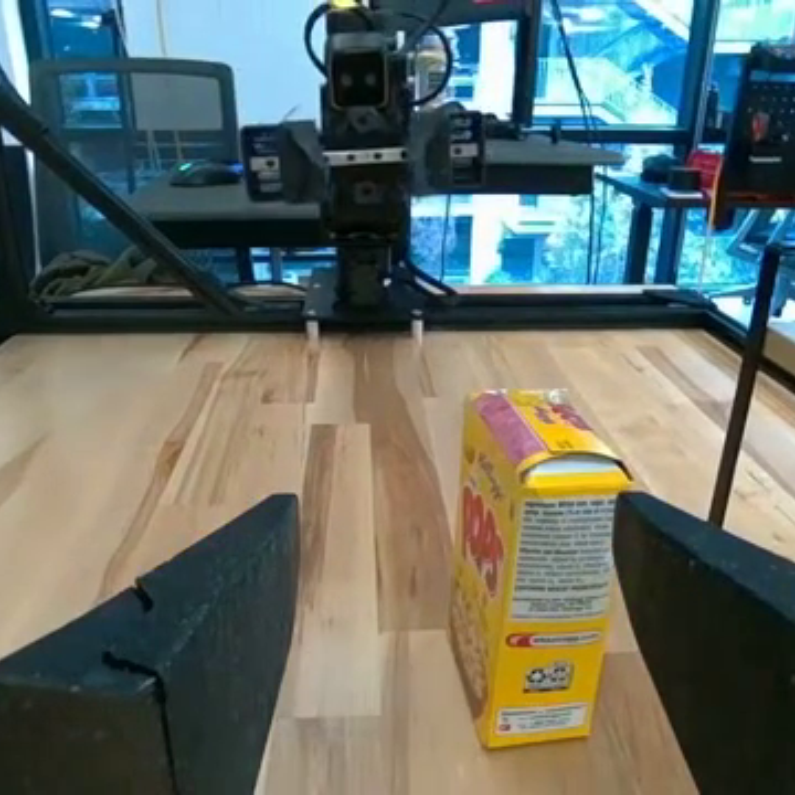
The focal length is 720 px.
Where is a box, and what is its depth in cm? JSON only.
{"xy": [544, 473], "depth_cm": 23.1}
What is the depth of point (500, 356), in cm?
69.0
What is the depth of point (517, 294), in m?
0.820
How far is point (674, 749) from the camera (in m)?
0.281
